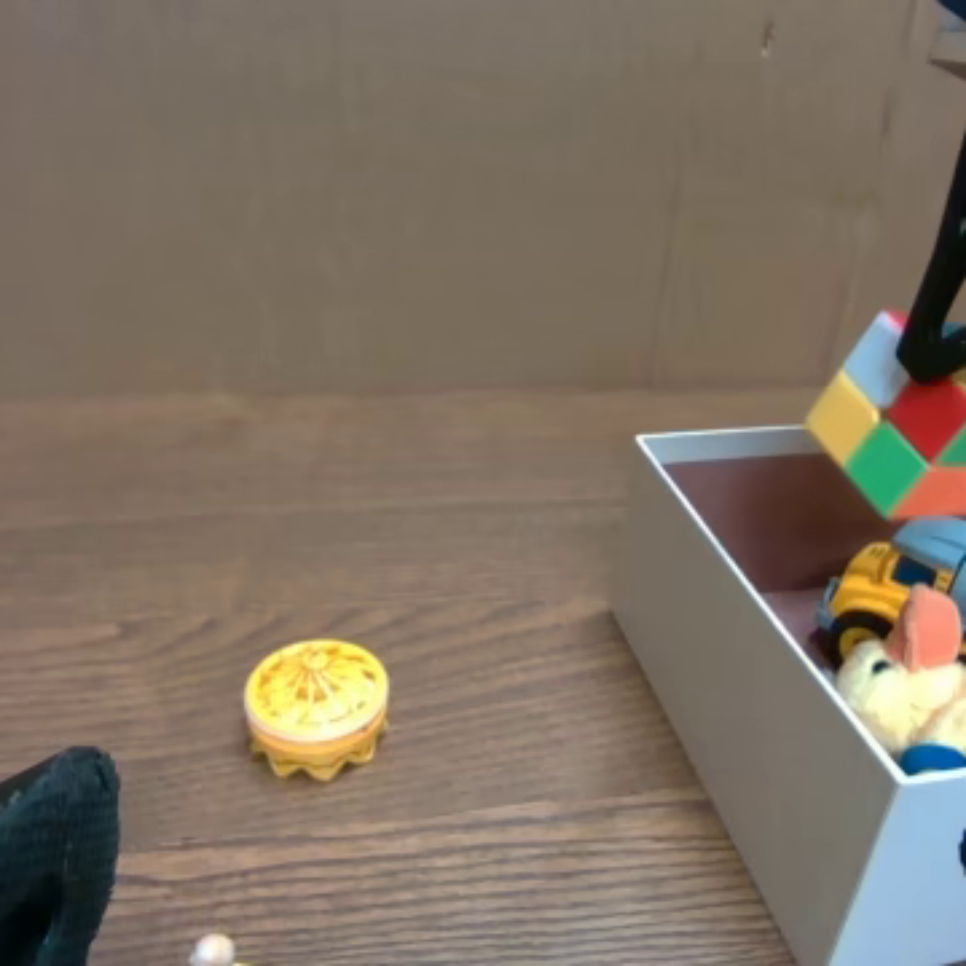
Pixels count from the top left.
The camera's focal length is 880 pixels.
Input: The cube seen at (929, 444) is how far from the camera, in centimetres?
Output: 28.0
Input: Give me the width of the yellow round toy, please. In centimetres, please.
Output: 4.9
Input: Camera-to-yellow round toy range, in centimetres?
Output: 31.4
